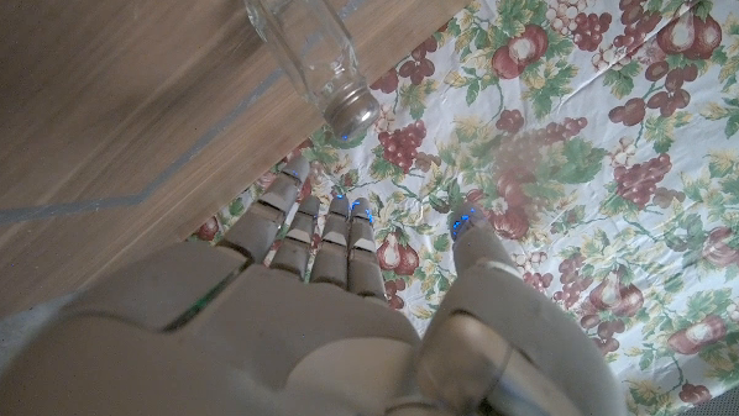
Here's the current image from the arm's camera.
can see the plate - No
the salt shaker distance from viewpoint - 6.3 inches
